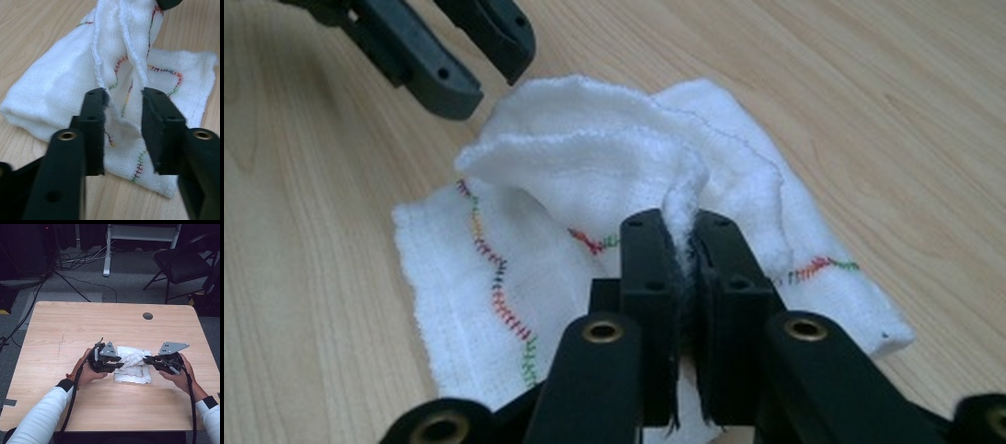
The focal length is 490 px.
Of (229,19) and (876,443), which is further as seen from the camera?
(229,19)

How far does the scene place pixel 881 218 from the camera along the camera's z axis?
0.21 metres

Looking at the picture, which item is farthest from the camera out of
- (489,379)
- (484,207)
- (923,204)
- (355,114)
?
(355,114)

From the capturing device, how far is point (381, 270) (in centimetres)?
18.9

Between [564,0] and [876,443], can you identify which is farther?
[564,0]

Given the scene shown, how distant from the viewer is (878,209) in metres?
0.21

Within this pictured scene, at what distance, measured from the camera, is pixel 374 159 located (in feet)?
0.72

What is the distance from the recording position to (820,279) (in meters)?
0.14

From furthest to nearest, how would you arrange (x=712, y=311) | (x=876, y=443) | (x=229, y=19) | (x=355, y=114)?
(x=229, y=19)
(x=355, y=114)
(x=712, y=311)
(x=876, y=443)

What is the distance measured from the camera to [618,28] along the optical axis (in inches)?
11.13

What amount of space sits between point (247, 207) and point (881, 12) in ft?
1.18

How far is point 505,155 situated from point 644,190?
0.128ft

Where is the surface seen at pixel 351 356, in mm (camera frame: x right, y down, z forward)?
(-89, 46, 171)

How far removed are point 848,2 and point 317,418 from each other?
1.155 feet

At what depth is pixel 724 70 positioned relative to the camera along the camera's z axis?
0.867 feet

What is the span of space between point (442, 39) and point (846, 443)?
11.04 inches

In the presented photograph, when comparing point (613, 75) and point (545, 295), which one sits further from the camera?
point (613, 75)

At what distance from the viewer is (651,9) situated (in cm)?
29.4

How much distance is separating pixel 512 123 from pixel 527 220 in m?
0.06

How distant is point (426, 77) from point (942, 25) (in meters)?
0.32

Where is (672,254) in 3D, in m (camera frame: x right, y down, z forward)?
(0.011, 0.006, 0.089)

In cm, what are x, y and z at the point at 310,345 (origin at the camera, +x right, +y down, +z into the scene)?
(-10.4, 4.2, 17.2)

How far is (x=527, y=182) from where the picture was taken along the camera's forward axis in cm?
12.7
